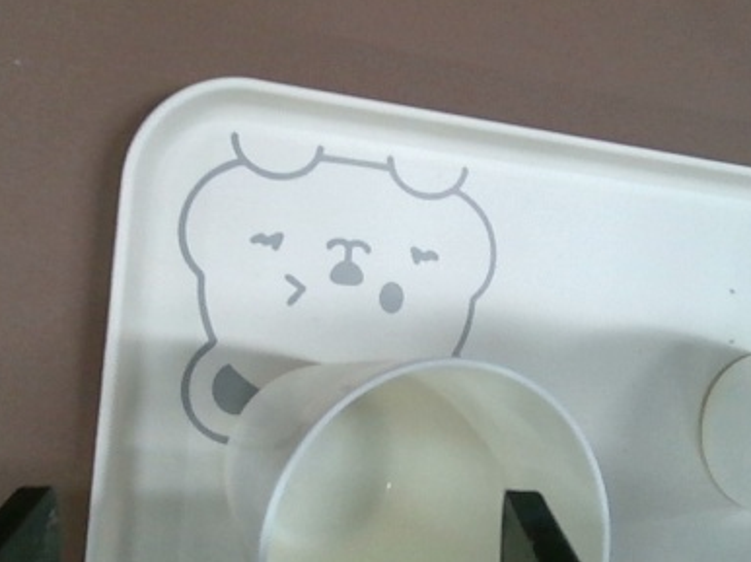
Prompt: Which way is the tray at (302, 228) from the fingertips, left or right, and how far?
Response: Right by 0.3cm.

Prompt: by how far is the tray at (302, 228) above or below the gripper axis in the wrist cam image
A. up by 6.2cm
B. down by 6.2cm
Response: A

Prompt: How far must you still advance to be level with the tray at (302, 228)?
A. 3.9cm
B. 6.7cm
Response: B

